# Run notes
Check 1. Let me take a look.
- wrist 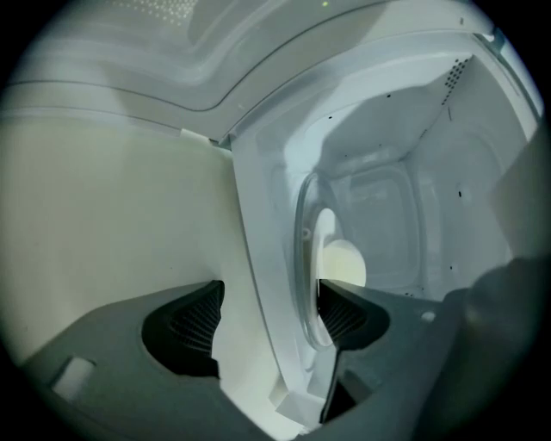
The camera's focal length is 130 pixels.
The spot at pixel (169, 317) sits 3.8 centimetres from the camera.
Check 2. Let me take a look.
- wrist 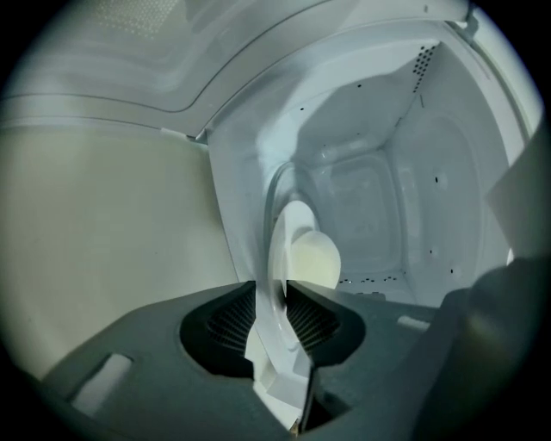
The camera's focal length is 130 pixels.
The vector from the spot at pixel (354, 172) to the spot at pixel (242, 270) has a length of 30.3 centimetres.
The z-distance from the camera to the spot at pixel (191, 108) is 7.0 centimetres.
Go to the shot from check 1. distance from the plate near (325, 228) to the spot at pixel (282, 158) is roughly 9.1 centimetres
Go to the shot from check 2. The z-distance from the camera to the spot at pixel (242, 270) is 11.9 centimetres.
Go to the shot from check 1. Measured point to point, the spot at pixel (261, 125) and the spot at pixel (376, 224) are 30.2 centimetres apart.
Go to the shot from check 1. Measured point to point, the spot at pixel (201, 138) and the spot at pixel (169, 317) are 12.7 centimetres apart.
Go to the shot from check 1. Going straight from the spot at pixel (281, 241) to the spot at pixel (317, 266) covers 5.8 centimetres.
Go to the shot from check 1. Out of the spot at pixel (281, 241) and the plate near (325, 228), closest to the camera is the spot at pixel (281, 241).
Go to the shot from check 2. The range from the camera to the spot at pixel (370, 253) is 26.2 centimetres.
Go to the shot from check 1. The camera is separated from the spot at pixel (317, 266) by 12.4 centimetres.
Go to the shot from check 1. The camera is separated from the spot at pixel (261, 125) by 8.7 centimetres.
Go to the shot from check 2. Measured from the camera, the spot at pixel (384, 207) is 23.8 centimetres away.
